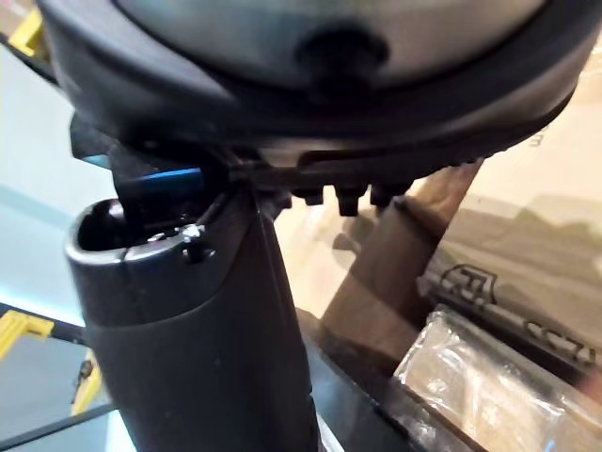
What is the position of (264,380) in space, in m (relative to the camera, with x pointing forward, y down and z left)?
(0.068, 0.036, 0.010)

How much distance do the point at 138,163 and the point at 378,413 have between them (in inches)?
4.09

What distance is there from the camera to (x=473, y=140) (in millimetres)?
60

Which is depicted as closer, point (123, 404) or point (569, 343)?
point (123, 404)

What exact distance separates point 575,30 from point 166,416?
0.106 meters

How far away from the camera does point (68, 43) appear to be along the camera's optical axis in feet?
0.154

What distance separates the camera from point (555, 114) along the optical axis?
6.1 centimetres

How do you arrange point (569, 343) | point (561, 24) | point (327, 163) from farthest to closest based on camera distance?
point (569, 343) > point (327, 163) > point (561, 24)

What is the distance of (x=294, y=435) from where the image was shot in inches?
3.16

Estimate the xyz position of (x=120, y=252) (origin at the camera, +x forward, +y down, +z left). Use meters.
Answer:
(0.050, 0.004, 0.033)

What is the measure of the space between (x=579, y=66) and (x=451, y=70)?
0.088ft

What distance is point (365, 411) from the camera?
3.80 inches

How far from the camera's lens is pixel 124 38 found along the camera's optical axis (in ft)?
0.150

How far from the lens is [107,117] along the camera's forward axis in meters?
0.057

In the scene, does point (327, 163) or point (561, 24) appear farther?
point (327, 163)

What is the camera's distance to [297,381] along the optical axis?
7.9cm

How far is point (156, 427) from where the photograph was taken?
0.062 m

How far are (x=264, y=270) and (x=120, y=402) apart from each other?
42mm

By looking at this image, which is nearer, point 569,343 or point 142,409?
point 142,409

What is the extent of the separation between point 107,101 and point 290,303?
60 mm

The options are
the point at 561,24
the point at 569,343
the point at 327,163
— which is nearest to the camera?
the point at 561,24

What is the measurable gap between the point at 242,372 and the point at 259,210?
0.120ft

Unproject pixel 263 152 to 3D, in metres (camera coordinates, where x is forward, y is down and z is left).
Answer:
(0.062, -0.017, 0.009)
